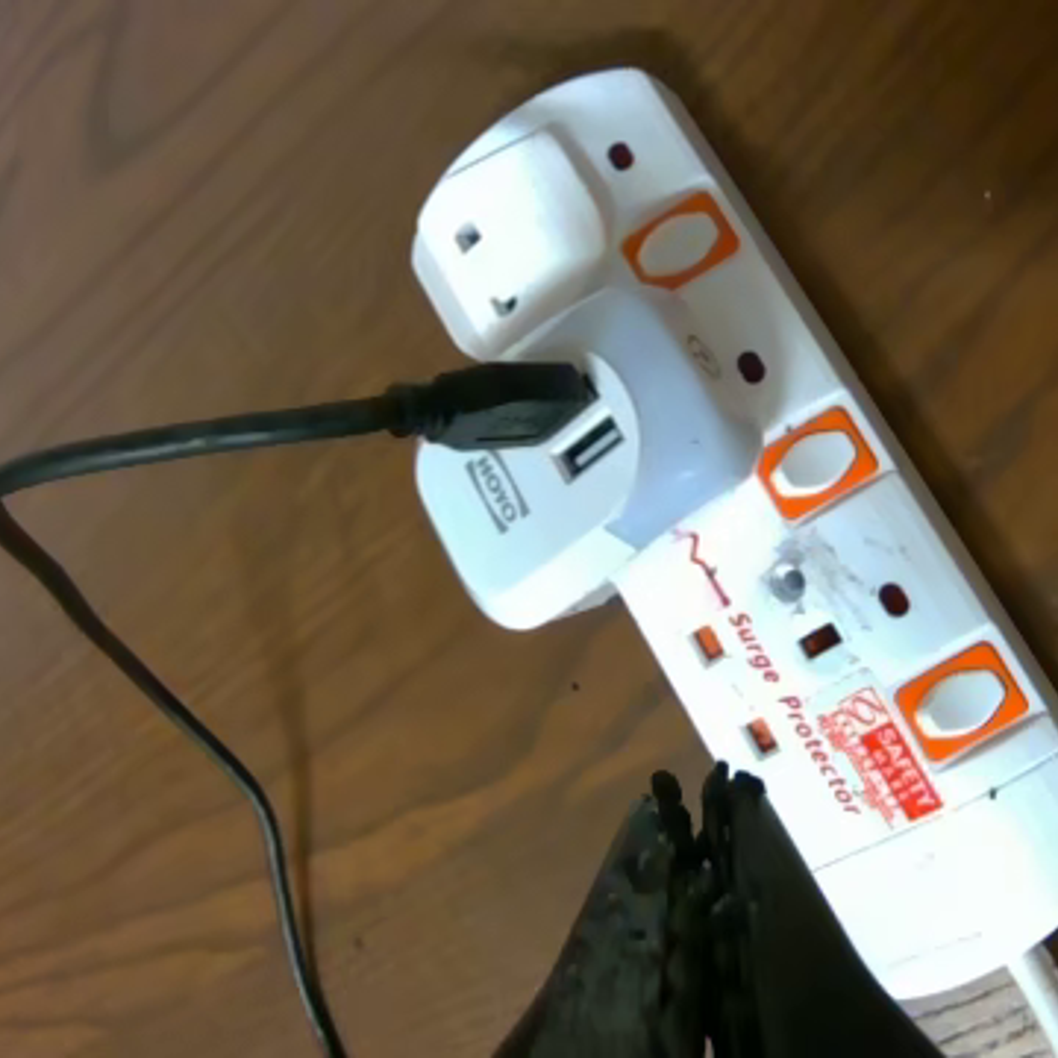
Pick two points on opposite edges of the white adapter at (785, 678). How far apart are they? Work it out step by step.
Real size ≈ 20.4 cm
Endpoints: (457, 160), (974, 977)
Size in the image = sqrt((974 - 457)^2 + (977 - 160)^2) = 967 px
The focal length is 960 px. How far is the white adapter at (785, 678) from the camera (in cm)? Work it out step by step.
Depth = focal length * real size / size in the image = 960 * 20.4 / 967 = 20.3 cm
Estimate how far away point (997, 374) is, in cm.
19.6
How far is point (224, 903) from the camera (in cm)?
32.0
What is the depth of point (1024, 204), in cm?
19.1
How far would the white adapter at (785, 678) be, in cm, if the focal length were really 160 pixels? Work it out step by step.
Depth = focal length * real size / size in the image = 160 * 20.4 / 967 = 3.4 cm
